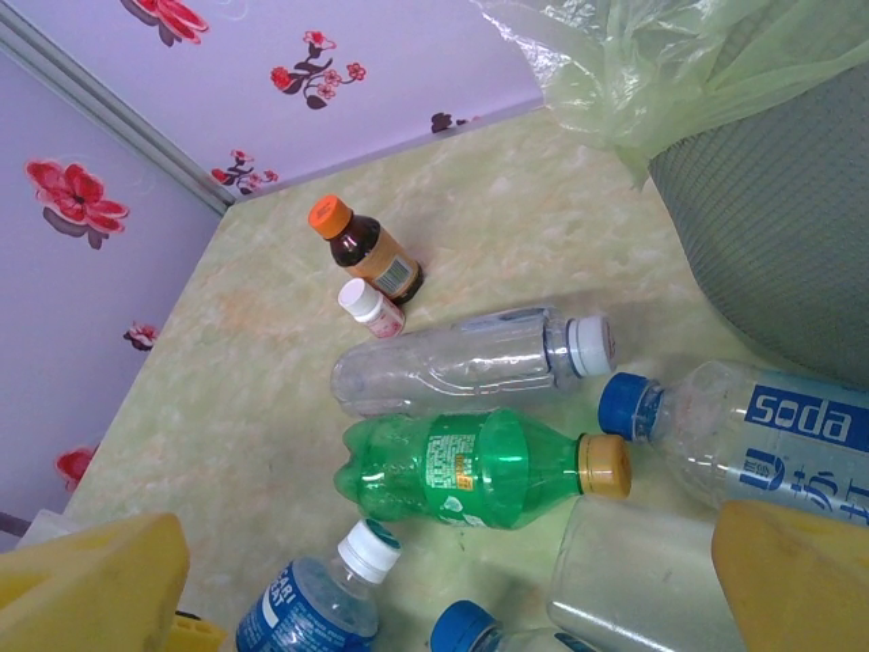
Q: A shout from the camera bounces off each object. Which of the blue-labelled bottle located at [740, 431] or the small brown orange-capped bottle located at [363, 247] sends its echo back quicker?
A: The blue-labelled bottle
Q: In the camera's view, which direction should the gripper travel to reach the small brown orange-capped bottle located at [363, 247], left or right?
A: Left
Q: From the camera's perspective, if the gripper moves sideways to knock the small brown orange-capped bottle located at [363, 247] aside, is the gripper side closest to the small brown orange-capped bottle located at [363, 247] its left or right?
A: Left
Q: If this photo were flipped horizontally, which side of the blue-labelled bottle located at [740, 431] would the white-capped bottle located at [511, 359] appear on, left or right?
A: Right
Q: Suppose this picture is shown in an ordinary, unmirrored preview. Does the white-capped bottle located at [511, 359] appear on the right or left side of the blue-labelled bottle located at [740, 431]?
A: Left
